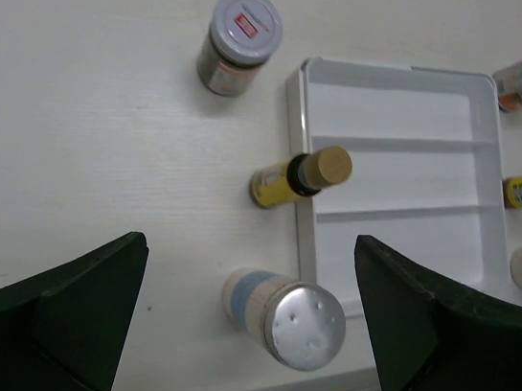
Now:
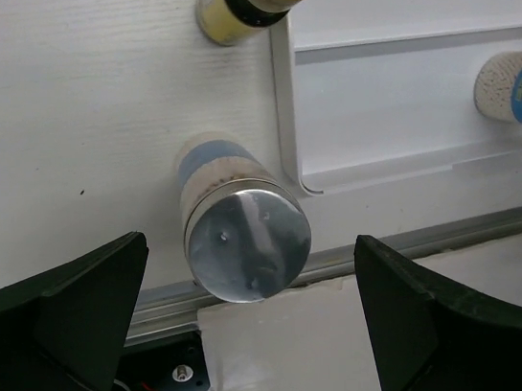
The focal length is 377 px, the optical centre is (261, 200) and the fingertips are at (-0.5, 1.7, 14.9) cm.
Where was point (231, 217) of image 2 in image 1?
[298, 304]
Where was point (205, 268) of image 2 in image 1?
[283, 337]
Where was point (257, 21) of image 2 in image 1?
[302, 193]
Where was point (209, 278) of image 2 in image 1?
[285, 343]
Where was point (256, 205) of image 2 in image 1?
[313, 298]
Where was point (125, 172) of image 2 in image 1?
[186, 295]
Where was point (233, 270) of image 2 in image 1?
[299, 342]
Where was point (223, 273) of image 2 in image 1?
[295, 340]
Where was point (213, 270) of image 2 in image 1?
[288, 338]
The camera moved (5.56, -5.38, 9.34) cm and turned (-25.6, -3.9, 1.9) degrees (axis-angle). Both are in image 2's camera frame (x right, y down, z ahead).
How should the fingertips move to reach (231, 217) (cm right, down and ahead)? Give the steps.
In image 1: (298, 304)
Lens distortion: small
With the camera's turn undone = (298, 304) rotated by (25.6, 3.9, -1.9) degrees = (324, 131)
Parallax in x = 324 - 231 = 93 px
Pixels from centre = 324 - 261 = 63 px
Depth = (focal length * move right - pixels from centre * move ahead) / parallax = (377 * 5.56 - 63 * 9.34) / 93 = (2096.12 - 588.42) / 93 = 1507.7 / 93 = 16.2 cm
Right of the camera = (x - centre x) * depth / focal length = (231 - 261) * 16.2 / 377 = -1.3 cm
Down from the camera = (y - centre y) * depth / focal length = (217 - 200) * 16.2 / 377 = 0.7 cm
From the fingertips = (right, down, depth) - fingertips = (-1.3, 0.7, 16.2) - (-0.5, 1.7, 14.9) = (-0.8, -1.0, 1.3) cm
Between the fingers? no
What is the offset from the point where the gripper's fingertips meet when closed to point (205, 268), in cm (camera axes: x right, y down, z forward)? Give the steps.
In image 1: (283, 337)
Lens distortion: small
With the camera's turn undone = (283, 337) rotated by (25.6, 3.9, -1.9) degrees = (309, 162)
Parallax in y = 162 - 268 = -106 px
Pixels from centre = 162 - 200 = -38 px
Depth = (focal length * move down - pixels from centre * move ahead) / parallax = (377 * (-5.38) - (-38) * 9.34) / (-106) = (-2028.26 - (-354.92)) / (-106) = -1673.34 / (-106) = 15.8 cm
Right of the camera = (x - centre x) * depth / focal length = (205 - 261) * 15.8 / 377 = -2.3 cm
Down from the camera = (y - centre y) * depth / focal length = (268 - 200) * 15.8 / 377 = 2.8 cm
From the fingertips = (right, down, depth) - fingertips = (-2.3, 2.8, 15.8) - (-0.5, 1.7, 14.9) = (-1.8, 1.1, 0.9) cm
Between the fingers? maybe
